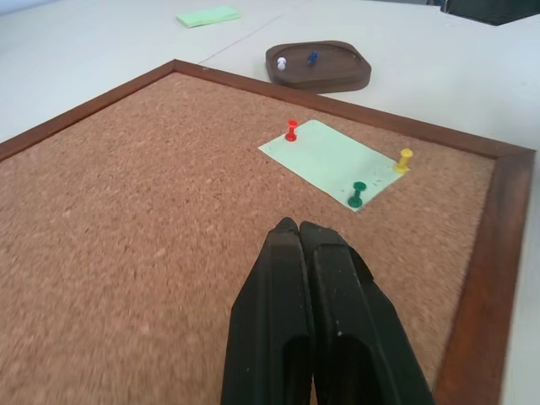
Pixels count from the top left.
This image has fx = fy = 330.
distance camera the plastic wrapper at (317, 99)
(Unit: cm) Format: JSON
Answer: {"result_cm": null}
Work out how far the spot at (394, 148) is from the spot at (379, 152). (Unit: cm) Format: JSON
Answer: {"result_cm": 1.1}
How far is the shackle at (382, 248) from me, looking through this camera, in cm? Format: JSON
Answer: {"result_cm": null}
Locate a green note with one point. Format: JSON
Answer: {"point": [333, 161]}
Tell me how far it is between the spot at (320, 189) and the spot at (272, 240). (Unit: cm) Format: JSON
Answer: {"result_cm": 9.8}
